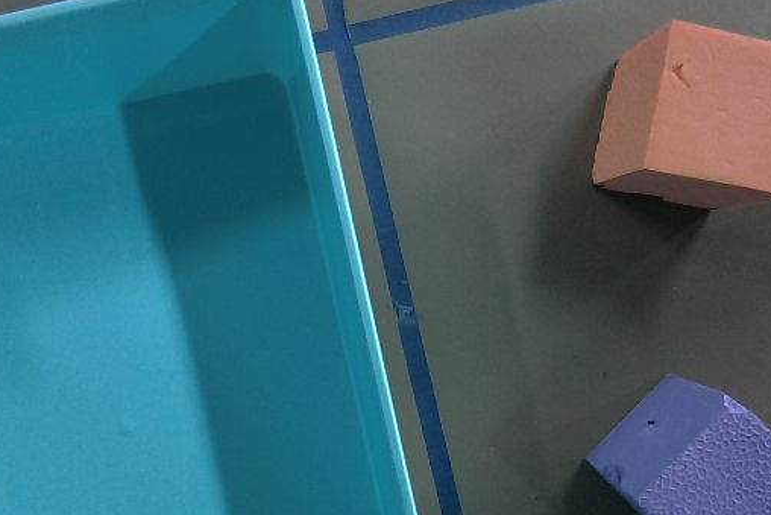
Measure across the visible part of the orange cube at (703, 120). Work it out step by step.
Physical size ≈ 7.7 cm
Opposite edges: (687, 204), (722, 30)
Size in the image = √((722 − 687)² + (204 − 30)²) = 177 px
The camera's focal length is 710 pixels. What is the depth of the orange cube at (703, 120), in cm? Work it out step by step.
Distance from the camera = focal length × physical size ÷ size in the image = 710 × 7.7 ÷ 177 = 30.9 cm
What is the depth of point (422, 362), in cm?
34.2
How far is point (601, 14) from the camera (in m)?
0.337
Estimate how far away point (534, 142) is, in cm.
33.9
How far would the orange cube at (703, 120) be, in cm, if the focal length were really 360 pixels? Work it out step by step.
Distance from the camera = focal length × physical size ÷ size in the image = 360 × 7.7 ÷ 177 = 15.7 cm
